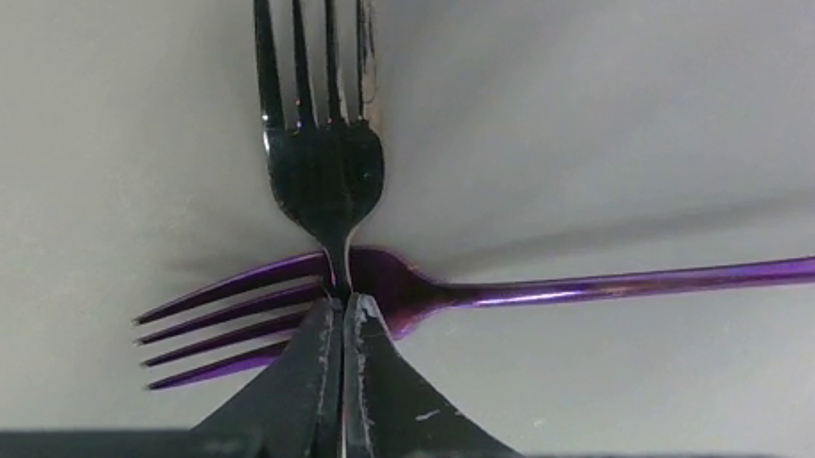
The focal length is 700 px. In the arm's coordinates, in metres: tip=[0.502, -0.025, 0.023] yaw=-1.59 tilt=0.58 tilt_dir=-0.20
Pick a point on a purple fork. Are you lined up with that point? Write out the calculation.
Purple fork: pixel (407, 294)
Spot straight below the gripper: (342, 310)
Gap right in the picture: about 0.014 m
Gap up in the picture: about 0.004 m
Picture right, in the arm's axes = (cos(yaw), sin(yaw)) = (cos(-1.59), sin(-1.59)) = (-0.019, -1.000)
Picture up, in the arm's axes = (-sin(yaw), cos(yaw)) = (1.000, -0.019)
Move = gap right * picture right + gap up * picture up = 0.014 * (-0.019, -1.000) + 0.004 * (1.000, -0.019) = (0.004, -0.014) m
New position = tip + move = (0.502, -0.025) + (0.004, -0.014) = (0.506, -0.039) m
Distance to move = sqrt(0.004^2 + (-0.014)^2) = 0.015 m
Lined up (within 0.02 m)? 0.015 < 0.02, so yes
